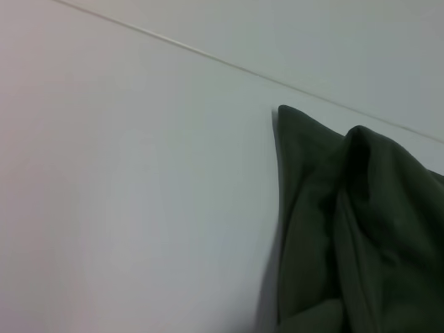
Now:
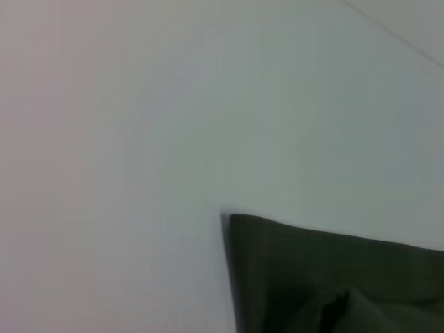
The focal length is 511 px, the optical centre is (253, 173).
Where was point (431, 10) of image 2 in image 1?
out of view
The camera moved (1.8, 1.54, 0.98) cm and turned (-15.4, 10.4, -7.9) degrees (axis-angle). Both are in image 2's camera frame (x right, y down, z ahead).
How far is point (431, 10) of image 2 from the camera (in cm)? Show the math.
In image 1: out of view, so can't triangulate
Estimated depth ~ 50.3 cm
